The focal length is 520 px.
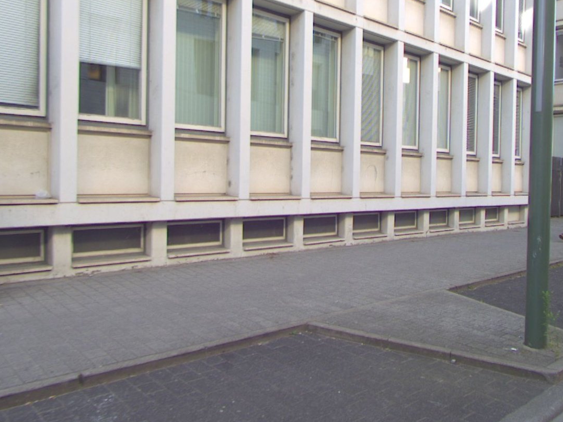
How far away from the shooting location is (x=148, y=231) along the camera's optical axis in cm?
700

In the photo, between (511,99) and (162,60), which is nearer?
(162,60)

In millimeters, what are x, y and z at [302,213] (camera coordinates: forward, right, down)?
(8777, 361, 34)

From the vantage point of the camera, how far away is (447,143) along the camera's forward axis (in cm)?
1208

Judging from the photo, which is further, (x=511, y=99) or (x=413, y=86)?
(x=511, y=99)

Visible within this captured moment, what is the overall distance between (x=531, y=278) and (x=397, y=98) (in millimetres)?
4154

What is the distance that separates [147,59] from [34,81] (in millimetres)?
1493

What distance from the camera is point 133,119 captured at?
6.82 metres

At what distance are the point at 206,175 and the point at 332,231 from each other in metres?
2.95

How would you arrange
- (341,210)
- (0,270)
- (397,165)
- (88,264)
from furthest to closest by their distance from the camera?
1. (397,165)
2. (341,210)
3. (88,264)
4. (0,270)

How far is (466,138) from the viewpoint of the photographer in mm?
12019

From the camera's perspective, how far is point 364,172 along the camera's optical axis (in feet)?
32.7

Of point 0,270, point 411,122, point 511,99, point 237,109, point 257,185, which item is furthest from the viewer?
point 511,99

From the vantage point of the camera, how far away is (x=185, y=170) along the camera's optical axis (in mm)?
7324

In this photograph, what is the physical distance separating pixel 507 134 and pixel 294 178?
8.02m

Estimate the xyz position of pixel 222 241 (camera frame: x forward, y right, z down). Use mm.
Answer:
(7880, -893, 438)

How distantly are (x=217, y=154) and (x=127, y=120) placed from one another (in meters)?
1.46

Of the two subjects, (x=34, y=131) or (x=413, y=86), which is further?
(x=413, y=86)

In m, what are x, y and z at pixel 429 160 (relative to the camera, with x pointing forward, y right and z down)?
(11.21, 3.20, -1.06)

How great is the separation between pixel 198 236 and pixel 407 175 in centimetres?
517

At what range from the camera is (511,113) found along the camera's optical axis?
547 inches

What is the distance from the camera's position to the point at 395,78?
10.2 m

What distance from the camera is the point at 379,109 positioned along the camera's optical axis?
10.3m
